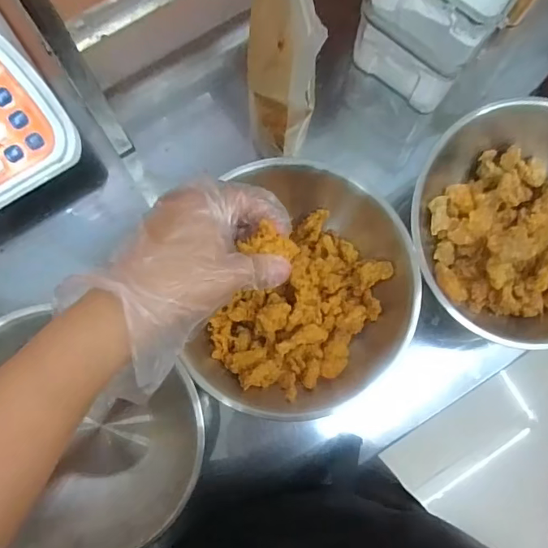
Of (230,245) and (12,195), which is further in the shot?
(12,195)

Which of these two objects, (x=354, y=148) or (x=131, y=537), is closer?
(x=131, y=537)

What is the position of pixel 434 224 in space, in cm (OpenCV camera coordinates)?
(14.6, -3.8, 43.9)

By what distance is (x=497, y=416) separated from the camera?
1.925 feet

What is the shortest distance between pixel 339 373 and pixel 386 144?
285mm

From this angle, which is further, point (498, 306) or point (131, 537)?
point (498, 306)

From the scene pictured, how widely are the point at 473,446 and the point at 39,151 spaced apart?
59.1 cm

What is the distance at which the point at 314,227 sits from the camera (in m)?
0.425

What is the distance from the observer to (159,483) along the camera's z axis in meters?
0.373

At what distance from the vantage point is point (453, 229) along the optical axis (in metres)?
0.438

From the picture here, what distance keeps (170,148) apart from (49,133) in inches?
14.71

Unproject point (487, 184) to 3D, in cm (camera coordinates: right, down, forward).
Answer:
(19.4, -7.4, 44.8)

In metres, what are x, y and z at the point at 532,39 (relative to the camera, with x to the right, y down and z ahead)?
(0.305, -0.263, 0.612)

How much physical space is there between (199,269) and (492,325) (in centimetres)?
28.8

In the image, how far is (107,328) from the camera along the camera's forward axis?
0.945 feet

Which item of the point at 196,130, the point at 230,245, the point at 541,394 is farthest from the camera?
the point at 196,130

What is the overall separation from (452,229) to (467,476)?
364 millimetres

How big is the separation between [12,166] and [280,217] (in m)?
0.231

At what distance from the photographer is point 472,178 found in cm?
45.6

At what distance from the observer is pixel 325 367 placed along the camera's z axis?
39.4cm

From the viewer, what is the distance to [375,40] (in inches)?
18.15

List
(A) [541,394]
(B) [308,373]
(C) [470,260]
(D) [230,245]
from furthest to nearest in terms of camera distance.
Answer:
(A) [541,394] > (C) [470,260] > (B) [308,373] > (D) [230,245]

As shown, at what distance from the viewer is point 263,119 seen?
1.359 ft
